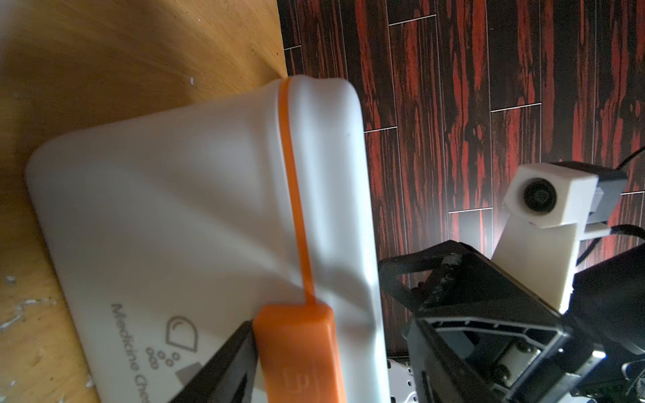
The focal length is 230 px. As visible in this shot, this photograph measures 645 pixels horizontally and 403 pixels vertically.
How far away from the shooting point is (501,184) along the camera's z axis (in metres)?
0.568

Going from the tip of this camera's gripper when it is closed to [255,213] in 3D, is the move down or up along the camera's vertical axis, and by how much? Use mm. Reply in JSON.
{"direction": "up", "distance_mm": 47}

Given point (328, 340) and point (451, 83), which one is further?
point (451, 83)

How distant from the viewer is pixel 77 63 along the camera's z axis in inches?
5.02

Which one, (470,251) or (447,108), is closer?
(470,251)

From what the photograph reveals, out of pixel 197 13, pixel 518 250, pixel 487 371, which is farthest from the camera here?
pixel 197 13

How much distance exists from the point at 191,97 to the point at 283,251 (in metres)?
0.210

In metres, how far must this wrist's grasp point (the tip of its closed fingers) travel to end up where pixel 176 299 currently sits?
0.067

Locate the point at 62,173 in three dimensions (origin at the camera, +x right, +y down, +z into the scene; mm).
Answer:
(-110, -12, 93)

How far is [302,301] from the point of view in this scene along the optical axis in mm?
83

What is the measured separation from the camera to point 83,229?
0.316 ft

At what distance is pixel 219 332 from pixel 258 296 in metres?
0.027

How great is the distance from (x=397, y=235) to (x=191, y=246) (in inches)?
23.31

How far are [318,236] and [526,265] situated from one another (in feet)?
0.514

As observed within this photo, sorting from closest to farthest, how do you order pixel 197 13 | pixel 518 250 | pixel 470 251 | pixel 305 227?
pixel 305 227 → pixel 518 250 → pixel 470 251 → pixel 197 13

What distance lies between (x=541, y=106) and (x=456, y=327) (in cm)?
64.9

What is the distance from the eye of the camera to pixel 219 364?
6.5 cm

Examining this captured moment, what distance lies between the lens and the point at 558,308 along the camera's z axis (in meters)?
0.135

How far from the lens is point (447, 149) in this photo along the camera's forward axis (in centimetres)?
57.3

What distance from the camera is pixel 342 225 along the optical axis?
0.077 m

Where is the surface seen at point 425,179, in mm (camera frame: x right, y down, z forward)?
(248, -60, 592)

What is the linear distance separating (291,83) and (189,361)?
11.8 centimetres

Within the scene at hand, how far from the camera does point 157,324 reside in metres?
0.100

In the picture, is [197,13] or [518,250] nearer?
[518,250]

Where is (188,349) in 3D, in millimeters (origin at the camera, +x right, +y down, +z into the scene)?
(-63, 60, 99)

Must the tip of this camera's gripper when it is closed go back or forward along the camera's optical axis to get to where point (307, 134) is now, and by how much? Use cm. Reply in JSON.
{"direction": "back", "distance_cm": 2.3}

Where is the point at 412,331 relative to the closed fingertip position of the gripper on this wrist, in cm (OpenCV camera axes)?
(3.6, 0.3, 0.5)
